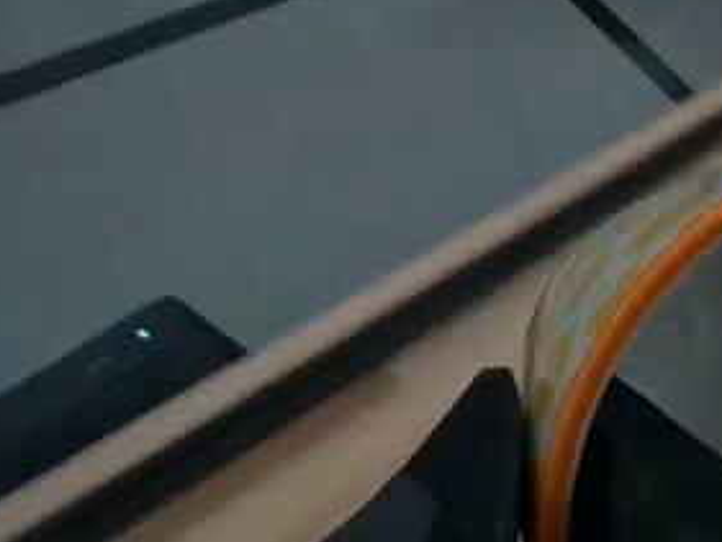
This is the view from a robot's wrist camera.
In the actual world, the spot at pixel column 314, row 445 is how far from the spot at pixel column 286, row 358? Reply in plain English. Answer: Best guess: 0.05 meters.
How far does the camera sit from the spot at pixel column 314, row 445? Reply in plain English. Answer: Around 0.43 meters.
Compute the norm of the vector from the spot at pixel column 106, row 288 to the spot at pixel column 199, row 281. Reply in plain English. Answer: Just about 0.13 meters.
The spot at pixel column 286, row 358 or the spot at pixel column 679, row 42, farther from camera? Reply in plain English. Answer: Looks like the spot at pixel column 679, row 42.
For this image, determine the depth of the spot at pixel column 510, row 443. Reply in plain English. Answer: The depth is 0.08 meters.
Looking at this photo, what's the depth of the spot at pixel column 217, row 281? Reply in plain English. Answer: The depth is 1.30 meters.
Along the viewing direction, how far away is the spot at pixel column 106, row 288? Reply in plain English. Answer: About 1.28 meters from the camera.
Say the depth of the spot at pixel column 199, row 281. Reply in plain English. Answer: It's 1.30 meters away.
